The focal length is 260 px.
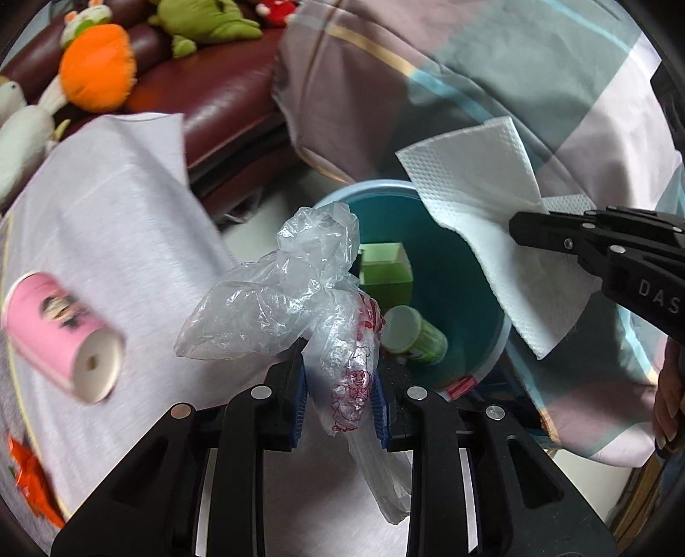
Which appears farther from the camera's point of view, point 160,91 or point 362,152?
point 160,91

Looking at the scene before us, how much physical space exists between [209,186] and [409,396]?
562 millimetres

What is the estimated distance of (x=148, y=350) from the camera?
5.15 inches

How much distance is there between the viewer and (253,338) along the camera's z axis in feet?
0.33

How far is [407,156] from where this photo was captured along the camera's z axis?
0.12m

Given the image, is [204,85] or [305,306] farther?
[204,85]

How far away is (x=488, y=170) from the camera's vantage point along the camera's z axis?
4.20 inches

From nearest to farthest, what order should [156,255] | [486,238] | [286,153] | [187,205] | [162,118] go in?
[486,238], [156,255], [187,205], [162,118], [286,153]

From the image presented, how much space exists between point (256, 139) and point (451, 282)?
473 millimetres

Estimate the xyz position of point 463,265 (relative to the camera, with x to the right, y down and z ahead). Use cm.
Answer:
(16.1, -1.6, 30.4)

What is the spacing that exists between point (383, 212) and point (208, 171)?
0.36 meters

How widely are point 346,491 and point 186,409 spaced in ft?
0.35

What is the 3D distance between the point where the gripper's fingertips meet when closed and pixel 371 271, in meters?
0.18

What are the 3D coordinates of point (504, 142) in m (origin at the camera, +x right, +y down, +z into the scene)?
(0.076, -0.061, 0.089)

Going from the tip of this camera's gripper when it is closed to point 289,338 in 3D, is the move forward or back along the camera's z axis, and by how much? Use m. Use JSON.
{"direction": "back", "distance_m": 0.032}

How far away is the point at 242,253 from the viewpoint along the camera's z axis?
2.315 feet

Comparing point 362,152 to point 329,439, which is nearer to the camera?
point 329,439

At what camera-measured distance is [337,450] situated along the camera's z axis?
126mm

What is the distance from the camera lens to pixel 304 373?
90mm

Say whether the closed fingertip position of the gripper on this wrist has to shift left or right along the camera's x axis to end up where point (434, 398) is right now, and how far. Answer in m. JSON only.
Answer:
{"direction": "right", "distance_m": 0.031}

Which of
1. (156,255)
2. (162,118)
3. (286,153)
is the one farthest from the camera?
(286,153)

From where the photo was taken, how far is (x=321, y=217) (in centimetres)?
11.6

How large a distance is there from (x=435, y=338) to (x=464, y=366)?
6.3 centimetres

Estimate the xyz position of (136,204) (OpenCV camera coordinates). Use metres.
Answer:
(-0.172, -0.065, 0.174)

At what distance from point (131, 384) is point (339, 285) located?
148mm

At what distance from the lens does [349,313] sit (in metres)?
0.10

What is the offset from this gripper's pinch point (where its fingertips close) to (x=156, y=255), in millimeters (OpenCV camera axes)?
(-128, -52, 25)
